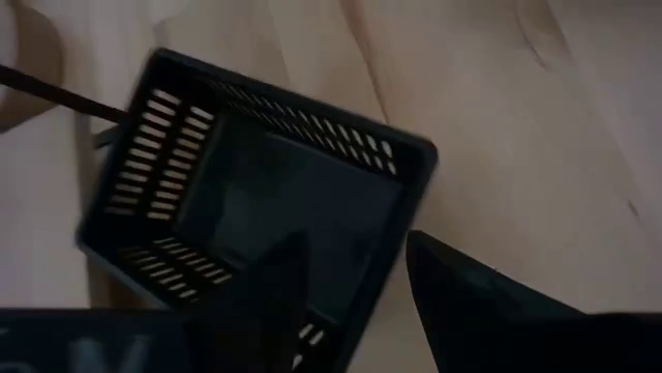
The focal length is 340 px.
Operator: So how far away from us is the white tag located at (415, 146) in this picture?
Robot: no white tag in view
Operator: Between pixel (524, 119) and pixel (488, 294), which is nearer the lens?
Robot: pixel (488, 294)
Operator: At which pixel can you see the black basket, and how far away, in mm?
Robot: (259, 197), 197 mm
